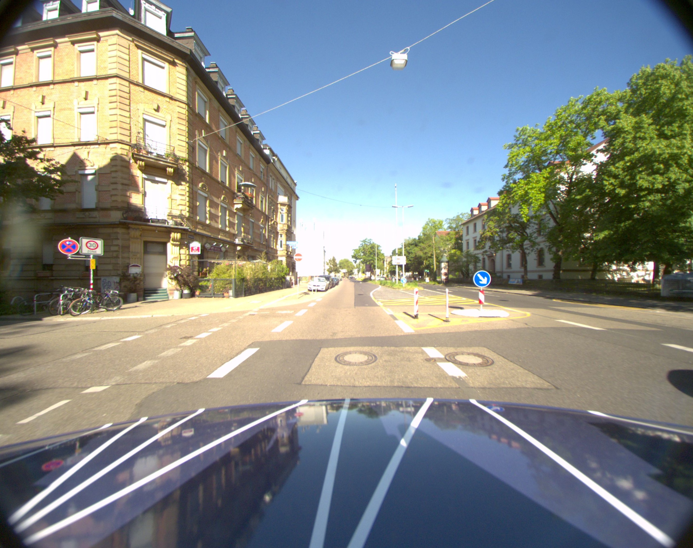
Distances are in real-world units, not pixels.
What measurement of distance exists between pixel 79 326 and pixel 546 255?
4322cm

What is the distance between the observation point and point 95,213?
13710mm

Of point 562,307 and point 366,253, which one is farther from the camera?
point 366,253

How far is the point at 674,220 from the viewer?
48.8 feet

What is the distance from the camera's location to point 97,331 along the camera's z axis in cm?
755

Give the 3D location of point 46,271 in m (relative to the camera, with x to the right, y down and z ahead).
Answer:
(-17.98, -0.30, 14.51)

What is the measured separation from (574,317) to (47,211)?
26.6 meters

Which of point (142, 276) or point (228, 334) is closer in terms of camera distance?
point (228, 334)

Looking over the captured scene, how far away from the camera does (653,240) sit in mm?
15880

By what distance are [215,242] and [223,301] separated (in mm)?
6244

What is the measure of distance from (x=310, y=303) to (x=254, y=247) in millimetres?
14216

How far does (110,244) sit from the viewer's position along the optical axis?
44.7 ft

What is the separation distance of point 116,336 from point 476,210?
201 ft

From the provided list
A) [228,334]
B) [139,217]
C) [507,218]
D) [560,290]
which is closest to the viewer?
[228,334]

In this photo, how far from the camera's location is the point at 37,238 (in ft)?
46.3

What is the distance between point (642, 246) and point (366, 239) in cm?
5326

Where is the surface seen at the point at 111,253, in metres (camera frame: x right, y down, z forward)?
(-13.27, -1.31, 13.65)

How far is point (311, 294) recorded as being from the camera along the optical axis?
21.4 m

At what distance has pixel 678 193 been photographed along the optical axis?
567 inches

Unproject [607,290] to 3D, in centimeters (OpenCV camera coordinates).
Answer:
(1920, 101, 1800)

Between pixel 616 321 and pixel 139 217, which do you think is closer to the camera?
pixel 616 321

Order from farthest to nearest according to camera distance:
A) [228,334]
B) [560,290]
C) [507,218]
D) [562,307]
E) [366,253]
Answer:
[366,253]
[507,218]
[560,290]
[562,307]
[228,334]

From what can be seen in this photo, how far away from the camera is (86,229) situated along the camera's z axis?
13.8m
